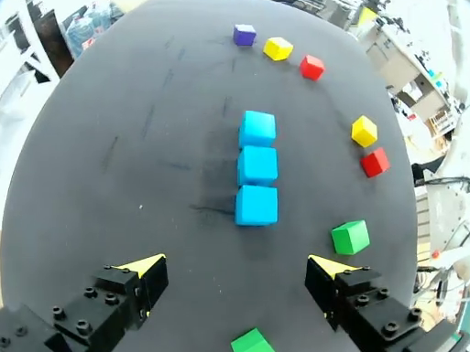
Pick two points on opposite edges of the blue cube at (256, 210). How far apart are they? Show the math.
Real size ≈ 3.3 cm
Edge pixels: (256, 186), (256, 226)
Size in pixels = 226 - 186 = 40 px
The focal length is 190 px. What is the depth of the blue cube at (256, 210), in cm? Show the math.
Depth = focal length · real size / size in pixels = 190 · 3.3 / 40 = 15.7 cm
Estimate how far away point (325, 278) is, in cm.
7.5
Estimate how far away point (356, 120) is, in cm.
26.4
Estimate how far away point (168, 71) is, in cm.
22.0
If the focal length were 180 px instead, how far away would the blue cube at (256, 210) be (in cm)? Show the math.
Depth = focal length · real size / size in pixels = 180 · 3.3 / 40 = 14.8 cm
